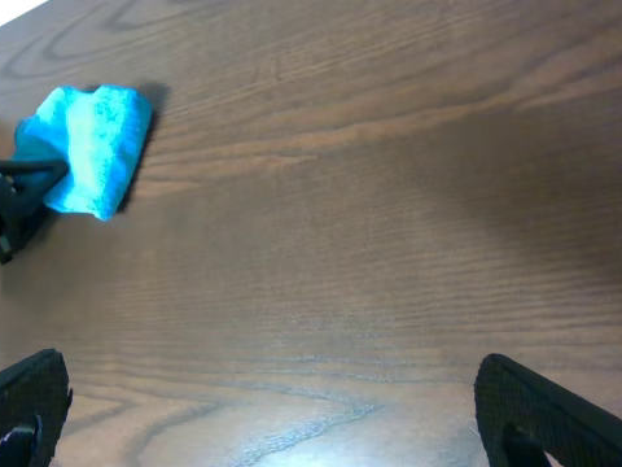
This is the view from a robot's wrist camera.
- Pixel (70,244) to pixel (471,127), how far?
a. 37.2 cm b. 19.1 cm c. 9.8 cm d. 72.5 cm
- a. 37.2 cm
- What is the distance between the camera and pixel (337,271)?
a. 14.8 cm b. 29.9 cm
- b. 29.9 cm
- Which sits closer to the camera, pixel (543,166) or pixel (70,244), in this frame?
a. pixel (543,166) b. pixel (70,244)
- a. pixel (543,166)
- So how far away from us is pixel (471,127) in this picture?
a. 55.4 cm b. 29.6 cm
- b. 29.6 cm
- Quick one: depth of pixel (262,291)?
a. 31.4 cm b. 54.7 cm c. 18.0 cm d. 10.3 cm
- a. 31.4 cm
- Range to pixel (236,55)?
a. 130.7 cm b. 39.0 cm c. 239.4 cm d. 71.4 cm
- b. 39.0 cm
- For the log: distance between pixel (262,291) and pixel (337,271)?
a. 5.9 cm b. 22.0 cm c. 11.4 cm
- a. 5.9 cm
